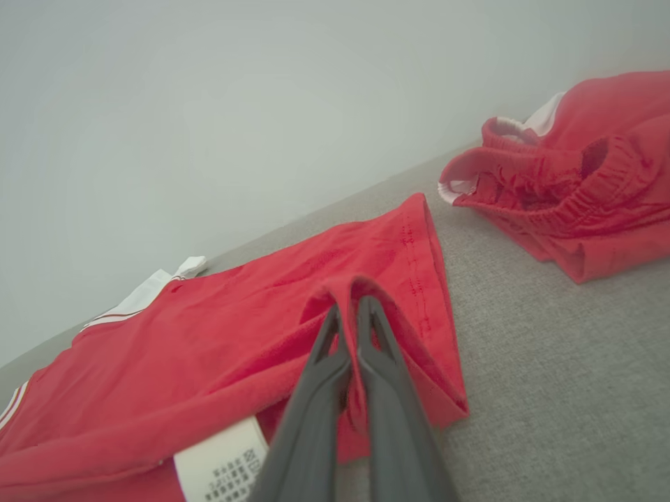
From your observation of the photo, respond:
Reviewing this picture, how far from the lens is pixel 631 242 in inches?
6.07

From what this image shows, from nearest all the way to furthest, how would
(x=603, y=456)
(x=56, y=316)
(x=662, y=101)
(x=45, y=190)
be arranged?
1. (x=603, y=456)
2. (x=662, y=101)
3. (x=45, y=190)
4. (x=56, y=316)

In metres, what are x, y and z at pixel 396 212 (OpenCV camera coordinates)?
(0.050, -0.031, 0.282)

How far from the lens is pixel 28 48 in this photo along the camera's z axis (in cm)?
51.8

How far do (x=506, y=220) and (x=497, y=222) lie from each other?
12 mm

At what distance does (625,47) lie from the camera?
1.640ft

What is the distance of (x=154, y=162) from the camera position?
1.941 feet

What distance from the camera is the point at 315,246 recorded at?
0.303 metres

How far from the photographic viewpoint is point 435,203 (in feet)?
0.986

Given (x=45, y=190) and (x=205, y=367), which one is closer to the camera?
(x=205, y=367)

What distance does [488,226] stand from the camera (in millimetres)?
239

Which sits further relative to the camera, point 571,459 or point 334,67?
point 334,67

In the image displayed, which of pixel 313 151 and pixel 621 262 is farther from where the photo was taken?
pixel 313 151

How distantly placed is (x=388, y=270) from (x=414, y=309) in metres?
0.047

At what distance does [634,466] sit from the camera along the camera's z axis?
0.107 metres

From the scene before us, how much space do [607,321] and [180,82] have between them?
59.8 cm

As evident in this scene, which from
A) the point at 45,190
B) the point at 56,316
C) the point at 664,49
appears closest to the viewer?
the point at 664,49

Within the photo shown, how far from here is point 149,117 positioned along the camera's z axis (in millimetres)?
560

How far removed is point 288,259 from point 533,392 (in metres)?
0.218

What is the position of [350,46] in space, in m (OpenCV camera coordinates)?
(0.022, -0.294, 0.516)

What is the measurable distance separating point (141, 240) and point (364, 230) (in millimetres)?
529

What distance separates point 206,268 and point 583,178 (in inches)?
15.08

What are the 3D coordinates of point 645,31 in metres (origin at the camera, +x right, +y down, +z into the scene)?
(0.455, -0.326, 0.490)
